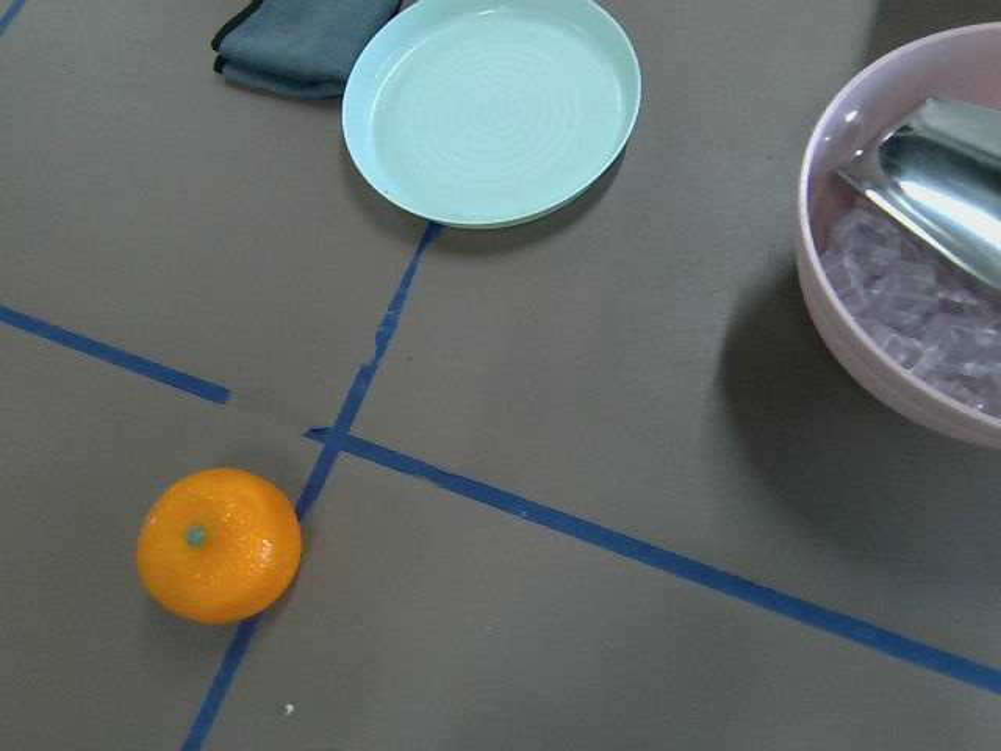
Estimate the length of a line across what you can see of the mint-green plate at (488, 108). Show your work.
Actual size ≈ 18.3 cm
Opposite edges: (343, 114), (637, 114)
Size in the image = 637 - 343 = 294 px
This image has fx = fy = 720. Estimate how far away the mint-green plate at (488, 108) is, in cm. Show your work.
Depth = focal length · actual size / size in the image = 720 · 18.3 / 294 = 44.8 cm
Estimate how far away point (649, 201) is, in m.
0.425
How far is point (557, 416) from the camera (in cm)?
38.8
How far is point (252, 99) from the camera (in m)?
0.492
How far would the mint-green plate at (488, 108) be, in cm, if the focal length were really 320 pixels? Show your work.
Depth = focal length · actual size / size in the image = 320 · 18.3 / 294 = 19.9 cm
